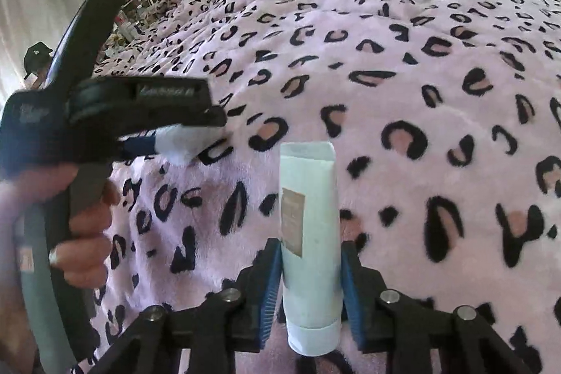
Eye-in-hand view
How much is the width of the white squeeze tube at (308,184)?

Best guess: 2.5 centimeters.

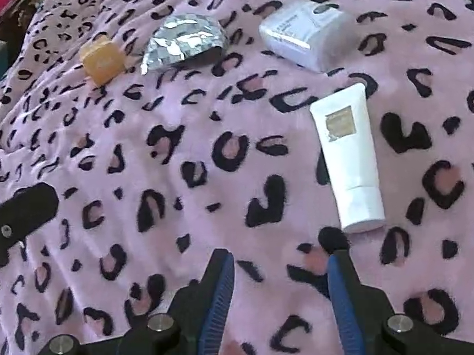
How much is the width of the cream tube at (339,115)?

Best guess: 3.4 centimeters.

